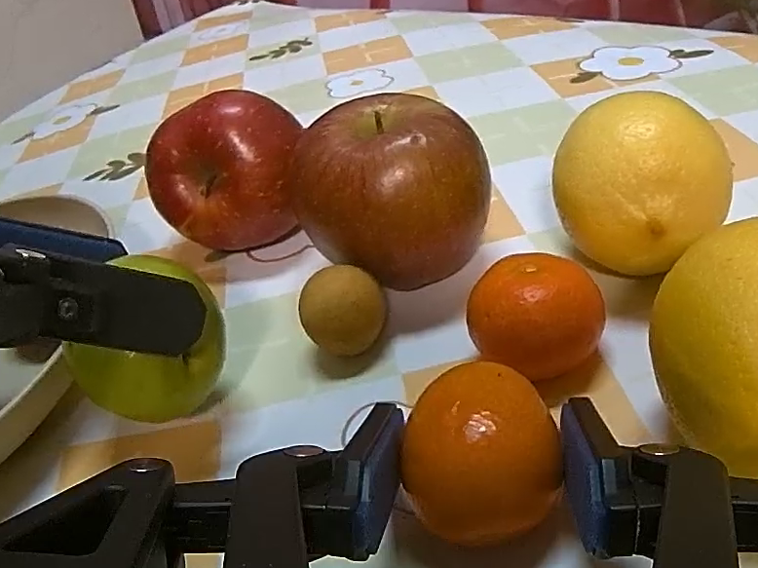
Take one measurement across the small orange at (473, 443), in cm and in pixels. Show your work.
Actual size ≈ 3.5 cm
Endpoints: (441, 374), (517, 535)
Size in pixels = √((517 − 441)² + (535 − 374)²) = 178 px
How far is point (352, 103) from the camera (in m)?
0.236
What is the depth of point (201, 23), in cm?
63.3
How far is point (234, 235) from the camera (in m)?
0.258
